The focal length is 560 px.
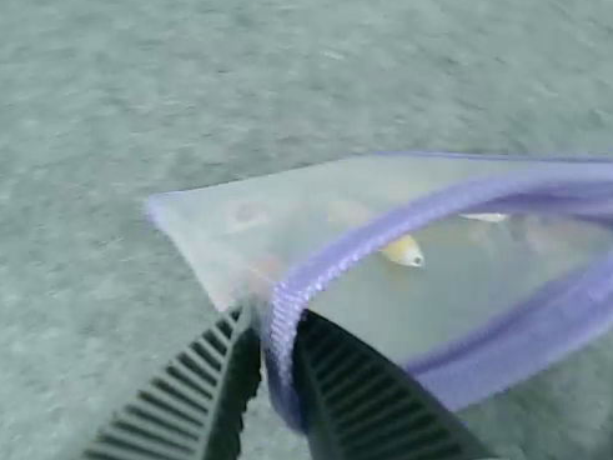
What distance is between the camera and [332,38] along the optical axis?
0.345 metres

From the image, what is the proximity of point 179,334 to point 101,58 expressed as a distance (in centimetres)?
16.9

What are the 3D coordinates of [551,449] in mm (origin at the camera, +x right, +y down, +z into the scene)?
(127, 114, 296)

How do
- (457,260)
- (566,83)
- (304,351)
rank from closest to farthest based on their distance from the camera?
(304,351) → (457,260) → (566,83)

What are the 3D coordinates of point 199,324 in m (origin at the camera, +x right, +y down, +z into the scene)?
(-0.057, 0.050, 0.301)

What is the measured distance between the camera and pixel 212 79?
1.097ft

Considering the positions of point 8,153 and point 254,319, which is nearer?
point 254,319

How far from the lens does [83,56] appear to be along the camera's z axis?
13.11 inches

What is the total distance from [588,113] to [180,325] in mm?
271

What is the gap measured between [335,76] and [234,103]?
0.063 metres

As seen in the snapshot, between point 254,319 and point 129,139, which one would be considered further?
point 129,139

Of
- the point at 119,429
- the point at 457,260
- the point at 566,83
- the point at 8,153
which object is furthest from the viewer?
the point at 566,83

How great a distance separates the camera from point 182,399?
9.8 cm

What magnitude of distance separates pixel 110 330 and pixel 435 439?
9.65 inches

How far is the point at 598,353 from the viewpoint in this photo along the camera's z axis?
309 mm

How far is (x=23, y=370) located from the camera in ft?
0.952

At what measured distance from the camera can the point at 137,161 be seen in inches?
12.58

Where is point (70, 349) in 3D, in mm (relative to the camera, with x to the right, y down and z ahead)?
(-122, 62, 294)

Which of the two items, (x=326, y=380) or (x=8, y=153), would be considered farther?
(x=8, y=153)

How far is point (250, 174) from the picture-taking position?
0.321 meters

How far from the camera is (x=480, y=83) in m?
0.344

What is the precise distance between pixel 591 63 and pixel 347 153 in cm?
16.6

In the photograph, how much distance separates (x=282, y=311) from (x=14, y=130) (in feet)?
0.884
